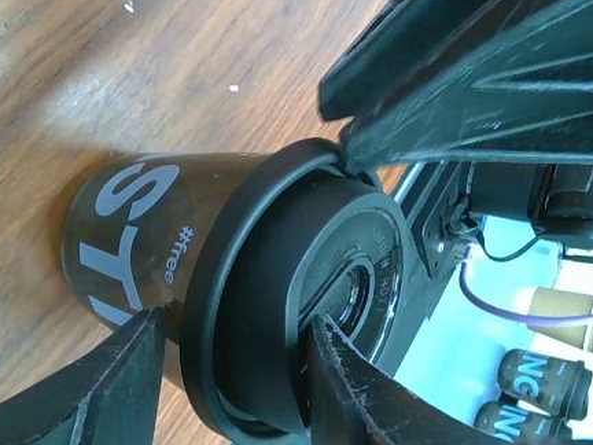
For the log: distance between the spot at 14,98 and the cup near 122,228 in meters?
approx 0.060 m
I'd like the distance from the camera to the cup near 122,228. Measure in meters.
0.152 m.
Please tell me the depth of the spot at 14,98 as seen from the camera. Measure in meters.
Around 0.166 m.
Is the lid near 280,297 set back farther from the camera than the spot at 424,203? (yes/no)
No
Please tell me the depth of the spot at 309,305 as seen from the camera. Measure in meters.
The spot at 309,305 sits about 0.133 m away.
nearer the camera? the spot at 77,433 or the spot at 257,308
Going with the spot at 77,433.
Which of the spot at 115,118 and the spot at 529,231 is the camera farther from?
The spot at 529,231.
